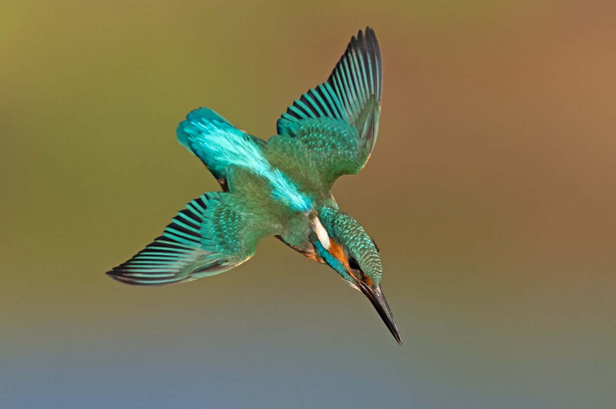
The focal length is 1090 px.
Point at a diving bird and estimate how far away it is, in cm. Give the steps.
Position in the image: (280, 187)
Edges: (127, 283), (381, 94)
Apparent span = √((381 - 127)² + (283 - 94)²) = 317 px
Physical span ≈ 16.5 cm
Distance = focal length · physical span / apparent span = 1090 · 16.5 / 317 = 56.7 cm
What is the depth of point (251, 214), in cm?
56.2
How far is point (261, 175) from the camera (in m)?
0.57
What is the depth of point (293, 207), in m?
0.56
